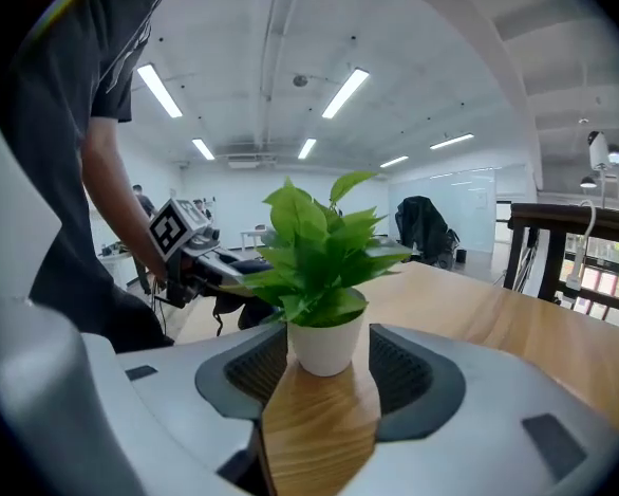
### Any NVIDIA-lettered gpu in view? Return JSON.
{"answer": false}

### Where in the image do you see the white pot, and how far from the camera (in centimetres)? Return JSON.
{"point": [325, 346], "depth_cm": 17.9}

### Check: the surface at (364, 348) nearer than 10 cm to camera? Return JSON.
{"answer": false}

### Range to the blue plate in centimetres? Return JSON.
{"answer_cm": null}

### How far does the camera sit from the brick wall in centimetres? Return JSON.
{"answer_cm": null}

